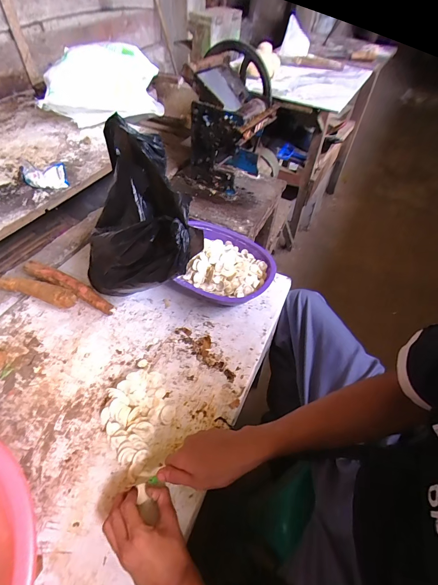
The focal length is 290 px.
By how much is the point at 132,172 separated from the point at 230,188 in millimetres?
444

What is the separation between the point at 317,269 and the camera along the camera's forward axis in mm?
1733

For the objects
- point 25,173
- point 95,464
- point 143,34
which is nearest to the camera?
point 95,464

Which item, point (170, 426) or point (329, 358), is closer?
point (170, 426)

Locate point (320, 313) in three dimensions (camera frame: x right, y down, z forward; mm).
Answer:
(231, 48, 667)

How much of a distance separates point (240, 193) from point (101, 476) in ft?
2.715

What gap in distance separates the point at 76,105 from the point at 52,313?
884 millimetres

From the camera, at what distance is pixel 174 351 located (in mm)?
605

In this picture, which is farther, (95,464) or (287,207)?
(287,207)

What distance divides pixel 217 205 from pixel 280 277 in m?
0.332

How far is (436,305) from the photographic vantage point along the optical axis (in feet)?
5.808

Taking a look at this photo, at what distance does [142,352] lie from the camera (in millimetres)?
602

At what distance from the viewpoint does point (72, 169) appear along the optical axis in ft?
3.204

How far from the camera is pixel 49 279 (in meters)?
0.680

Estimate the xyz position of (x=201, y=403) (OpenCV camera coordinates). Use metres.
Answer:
(-0.032, 0.205, 0.541)

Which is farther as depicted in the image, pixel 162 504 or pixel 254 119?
pixel 254 119

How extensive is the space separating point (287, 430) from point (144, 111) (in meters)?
1.308

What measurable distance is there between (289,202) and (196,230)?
39.79 inches

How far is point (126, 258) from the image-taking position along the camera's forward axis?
22.31 inches

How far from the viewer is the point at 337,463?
446 mm

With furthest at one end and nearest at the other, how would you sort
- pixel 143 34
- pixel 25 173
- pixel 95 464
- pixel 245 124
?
1. pixel 143 34
2. pixel 25 173
3. pixel 245 124
4. pixel 95 464

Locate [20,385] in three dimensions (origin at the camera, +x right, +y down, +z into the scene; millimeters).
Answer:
(-372, 175, 549)

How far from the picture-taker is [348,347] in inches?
23.43
